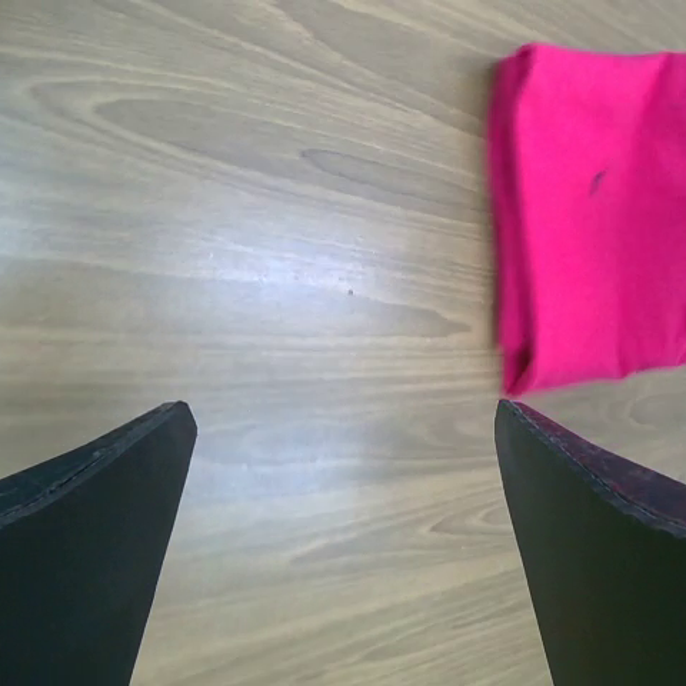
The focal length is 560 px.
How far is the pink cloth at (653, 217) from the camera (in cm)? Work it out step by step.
True size ≈ 22.1 cm
Endpoints: (653, 55), (653, 366)
Size in the image = 366 - 55 = 311 px
Distance = focal length × true size / size in the image = 560 × 22.1 / 311 = 39.8 cm
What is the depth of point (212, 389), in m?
0.268
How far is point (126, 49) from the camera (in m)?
0.234
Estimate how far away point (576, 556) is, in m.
0.095
